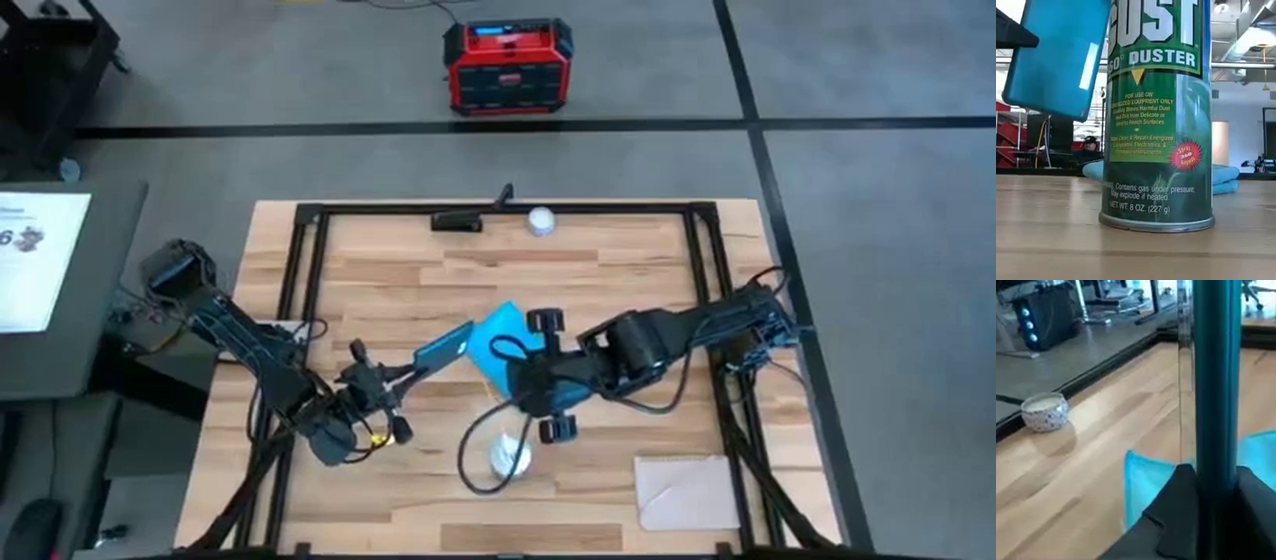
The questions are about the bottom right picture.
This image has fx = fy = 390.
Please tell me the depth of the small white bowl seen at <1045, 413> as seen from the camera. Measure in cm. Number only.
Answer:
55.3
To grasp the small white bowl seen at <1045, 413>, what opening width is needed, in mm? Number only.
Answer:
67
